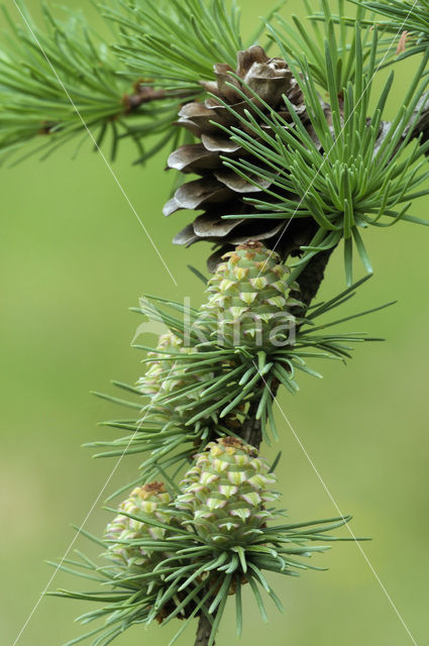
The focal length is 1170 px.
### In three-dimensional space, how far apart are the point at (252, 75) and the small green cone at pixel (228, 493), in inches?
Roughly 2.4 inches

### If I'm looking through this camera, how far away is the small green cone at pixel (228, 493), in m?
Roughly 0.162 meters

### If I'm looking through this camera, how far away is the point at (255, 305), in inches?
Roughly 6.5 inches

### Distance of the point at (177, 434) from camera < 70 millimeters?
No

